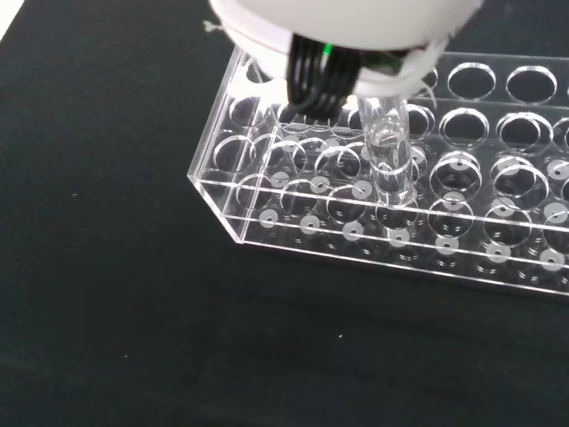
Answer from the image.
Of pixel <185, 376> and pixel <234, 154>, pixel <185, 376> is lower.
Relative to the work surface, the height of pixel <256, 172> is 2.3 centimeters.
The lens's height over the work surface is 26.8 centimeters.
